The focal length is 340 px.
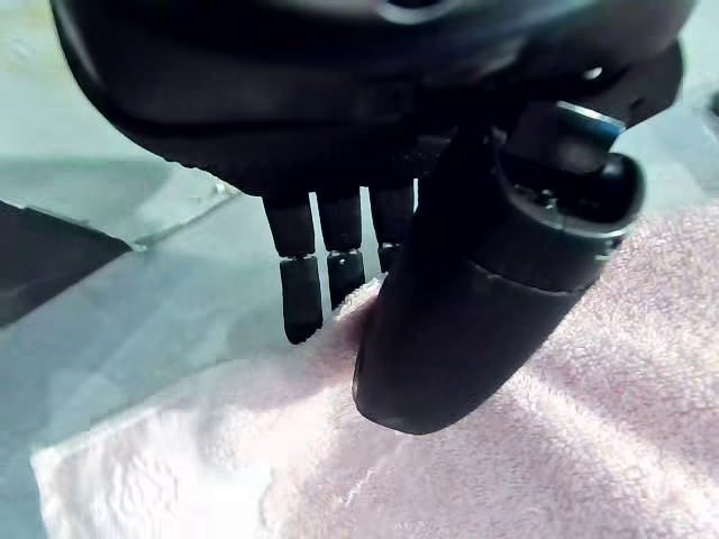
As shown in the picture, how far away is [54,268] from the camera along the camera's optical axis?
170mm

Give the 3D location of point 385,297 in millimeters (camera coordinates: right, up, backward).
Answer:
(2, -3, -76)

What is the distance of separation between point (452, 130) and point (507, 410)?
8.9 centimetres

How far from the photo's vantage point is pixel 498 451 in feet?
0.360

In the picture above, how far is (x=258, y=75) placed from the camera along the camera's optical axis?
52 mm

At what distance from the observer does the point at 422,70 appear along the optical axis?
0.164 ft

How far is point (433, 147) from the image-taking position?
0.228 ft

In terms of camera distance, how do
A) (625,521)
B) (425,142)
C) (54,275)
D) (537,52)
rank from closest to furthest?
(537,52) → (425,142) → (625,521) → (54,275)

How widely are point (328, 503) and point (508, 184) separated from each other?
12.2cm

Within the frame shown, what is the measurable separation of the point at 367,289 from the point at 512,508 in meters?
0.081

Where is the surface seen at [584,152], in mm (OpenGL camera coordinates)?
(32, 20, -52)

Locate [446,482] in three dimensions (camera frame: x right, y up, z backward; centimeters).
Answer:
(2.3, -6.6, -11.2)

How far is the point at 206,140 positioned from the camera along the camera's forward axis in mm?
66

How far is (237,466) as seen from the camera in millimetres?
125

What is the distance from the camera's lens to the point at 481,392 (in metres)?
0.079

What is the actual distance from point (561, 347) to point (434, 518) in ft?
0.227

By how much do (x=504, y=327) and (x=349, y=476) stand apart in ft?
0.290

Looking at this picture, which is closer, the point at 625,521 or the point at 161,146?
the point at 161,146

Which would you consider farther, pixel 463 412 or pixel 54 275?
pixel 54 275

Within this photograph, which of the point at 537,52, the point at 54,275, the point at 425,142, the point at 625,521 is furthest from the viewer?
the point at 54,275

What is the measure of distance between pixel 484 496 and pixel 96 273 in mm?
212

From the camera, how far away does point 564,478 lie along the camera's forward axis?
103mm

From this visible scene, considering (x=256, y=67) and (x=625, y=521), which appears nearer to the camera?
(x=256, y=67)
